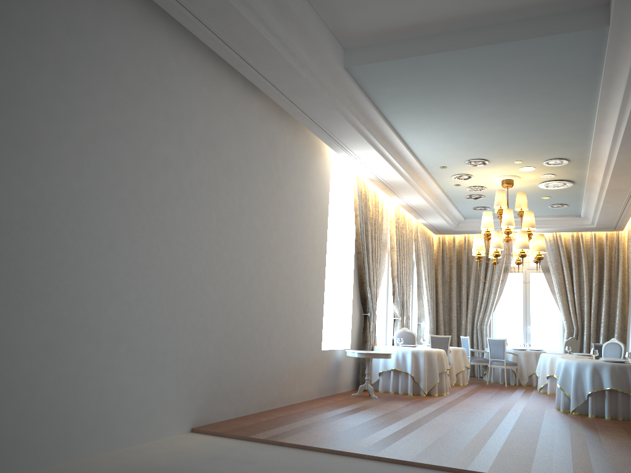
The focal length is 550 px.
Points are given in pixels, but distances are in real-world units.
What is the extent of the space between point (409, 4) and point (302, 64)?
1.34m

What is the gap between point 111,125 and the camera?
192 inches

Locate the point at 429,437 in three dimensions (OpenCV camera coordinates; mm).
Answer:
(1255, 2221, 6034)

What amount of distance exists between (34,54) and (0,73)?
14.1 inches

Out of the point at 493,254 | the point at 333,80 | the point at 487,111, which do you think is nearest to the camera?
the point at 333,80

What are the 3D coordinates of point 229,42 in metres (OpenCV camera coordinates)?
(-0.91, -2.05, 5.78)

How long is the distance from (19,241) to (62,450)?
170 centimetres

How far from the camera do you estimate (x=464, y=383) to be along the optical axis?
41.6ft

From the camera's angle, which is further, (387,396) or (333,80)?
(387,396)

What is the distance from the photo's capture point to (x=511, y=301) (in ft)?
71.2

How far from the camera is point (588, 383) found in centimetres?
848

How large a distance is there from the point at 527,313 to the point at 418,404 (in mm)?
7964

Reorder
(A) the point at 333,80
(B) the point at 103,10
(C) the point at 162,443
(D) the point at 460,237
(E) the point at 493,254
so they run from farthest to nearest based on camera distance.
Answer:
(D) the point at 460,237 > (E) the point at 493,254 > (A) the point at 333,80 > (C) the point at 162,443 > (B) the point at 103,10

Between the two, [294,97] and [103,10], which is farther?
[294,97]

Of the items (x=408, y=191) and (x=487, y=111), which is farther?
(x=408, y=191)

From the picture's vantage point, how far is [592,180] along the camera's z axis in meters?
10.7

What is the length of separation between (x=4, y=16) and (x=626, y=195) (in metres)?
11.0

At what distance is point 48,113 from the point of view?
4280 millimetres

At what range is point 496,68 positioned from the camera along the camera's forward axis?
658cm

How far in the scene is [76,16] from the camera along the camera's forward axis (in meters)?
4.55

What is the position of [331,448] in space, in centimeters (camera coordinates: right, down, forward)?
(16, 203, 522)

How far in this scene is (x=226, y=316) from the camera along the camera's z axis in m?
6.49

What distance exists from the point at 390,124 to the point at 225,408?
4865 millimetres
